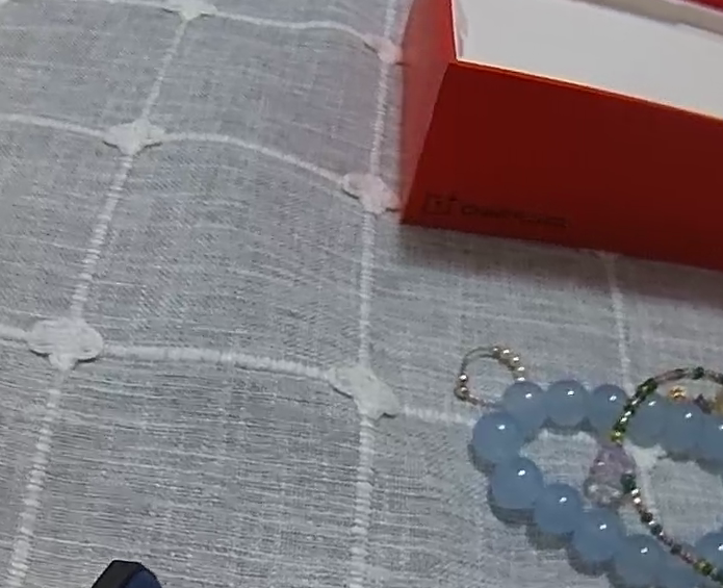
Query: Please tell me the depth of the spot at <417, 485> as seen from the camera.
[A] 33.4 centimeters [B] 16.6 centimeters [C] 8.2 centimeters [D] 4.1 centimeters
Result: B
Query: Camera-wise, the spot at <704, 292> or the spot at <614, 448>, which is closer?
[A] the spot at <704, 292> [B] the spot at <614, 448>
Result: B
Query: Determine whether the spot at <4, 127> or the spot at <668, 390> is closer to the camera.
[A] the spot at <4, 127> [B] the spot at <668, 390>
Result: B
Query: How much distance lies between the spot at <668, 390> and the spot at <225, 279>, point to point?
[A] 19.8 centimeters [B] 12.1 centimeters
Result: B
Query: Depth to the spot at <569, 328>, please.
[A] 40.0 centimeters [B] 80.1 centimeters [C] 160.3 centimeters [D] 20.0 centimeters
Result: D
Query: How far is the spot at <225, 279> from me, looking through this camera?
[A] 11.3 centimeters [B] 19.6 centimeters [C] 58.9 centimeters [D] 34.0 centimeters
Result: B
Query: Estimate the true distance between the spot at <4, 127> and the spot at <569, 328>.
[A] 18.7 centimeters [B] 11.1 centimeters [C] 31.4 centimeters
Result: A
